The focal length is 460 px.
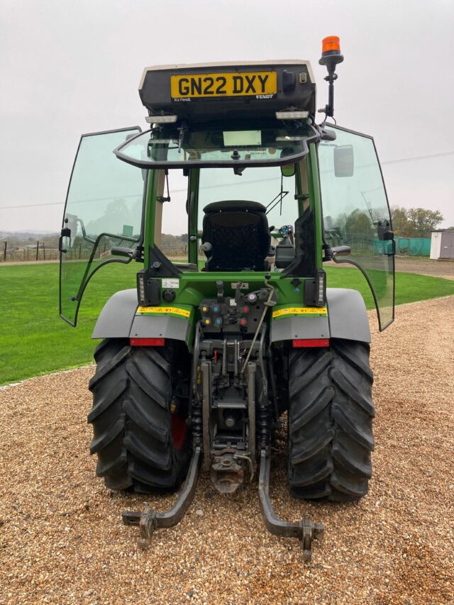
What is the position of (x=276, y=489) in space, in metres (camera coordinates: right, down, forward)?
(0.33, 1.27, 3.13)

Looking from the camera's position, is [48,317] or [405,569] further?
[48,317]

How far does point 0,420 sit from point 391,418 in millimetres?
3896

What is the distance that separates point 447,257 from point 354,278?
18167 mm

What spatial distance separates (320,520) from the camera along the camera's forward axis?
281 centimetres

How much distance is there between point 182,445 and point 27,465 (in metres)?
1.33

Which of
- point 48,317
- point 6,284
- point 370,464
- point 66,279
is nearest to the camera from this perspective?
point 370,464

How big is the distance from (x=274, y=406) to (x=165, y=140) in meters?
1.88

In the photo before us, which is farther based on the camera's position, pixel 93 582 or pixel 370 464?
pixel 370 464

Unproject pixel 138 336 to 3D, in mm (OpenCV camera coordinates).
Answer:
(-544, 210, 2848)

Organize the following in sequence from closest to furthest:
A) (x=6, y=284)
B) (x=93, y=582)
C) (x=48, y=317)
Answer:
(x=93, y=582) < (x=48, y=317) < (x=6, y=284)

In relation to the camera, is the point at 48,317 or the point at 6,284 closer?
the point at 48,317

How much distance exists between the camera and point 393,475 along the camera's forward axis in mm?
3434

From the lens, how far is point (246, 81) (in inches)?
105

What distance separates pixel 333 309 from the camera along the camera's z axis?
2928mm

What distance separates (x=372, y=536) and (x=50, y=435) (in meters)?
2.88

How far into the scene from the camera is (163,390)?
111 inches

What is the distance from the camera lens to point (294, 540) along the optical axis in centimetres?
261

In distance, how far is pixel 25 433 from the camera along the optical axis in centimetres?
425

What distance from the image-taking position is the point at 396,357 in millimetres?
7160

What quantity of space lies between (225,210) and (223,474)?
2009 mm

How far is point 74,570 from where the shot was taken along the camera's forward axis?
243 cm

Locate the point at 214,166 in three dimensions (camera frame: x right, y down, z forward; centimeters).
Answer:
(-7, -79, 269)
